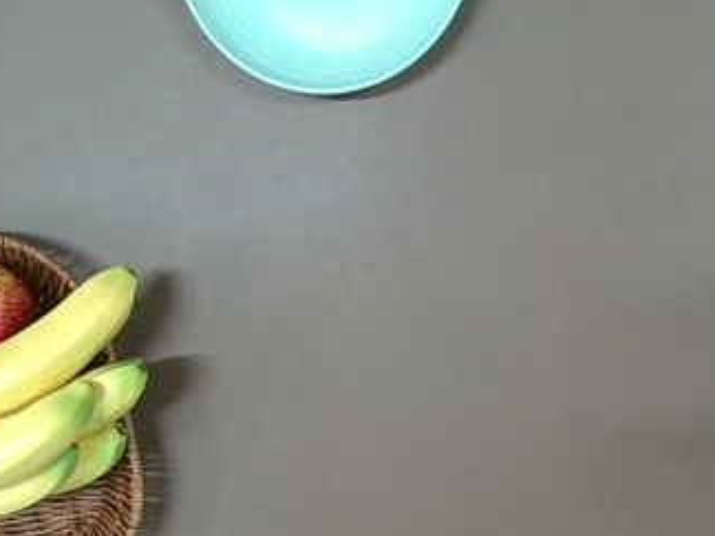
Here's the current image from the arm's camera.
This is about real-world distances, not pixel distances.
Tell me the distance between the point at (369, 309) and the point at (27, 241).
About 25.3 cm
What's the z-distance of the point at (104, 217) from the camera?
About 64.9 cm
Tell me how far into the scene the point at (460, 501) sits, measured from the camera.
About 61.4 cm
what is distance of the point at (502, 334) to the camera
About 60.2 cm
What's the distance to the point at (398, 115) from the camera position?
About 60.7 cm
Now find how far the point at (502, 334) is from the point at (460, 501).
About 12.9 cm
the depth at the point at (223, 373)?
About 64.0 cm
What distance is there between the point at (398, 115) and the point at (223, 373)?
About 22.4 cm
